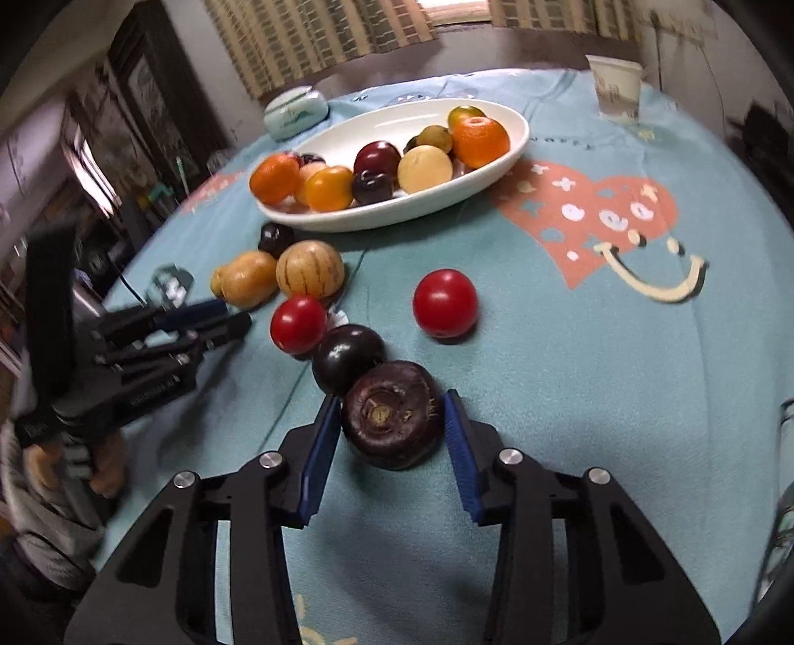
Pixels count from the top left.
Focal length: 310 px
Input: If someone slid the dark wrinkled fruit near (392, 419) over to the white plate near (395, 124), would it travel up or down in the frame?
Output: Up
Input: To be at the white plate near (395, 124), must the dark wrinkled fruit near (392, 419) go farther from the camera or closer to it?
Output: Farther
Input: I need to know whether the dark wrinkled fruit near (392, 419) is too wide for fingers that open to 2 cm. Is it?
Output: Yes
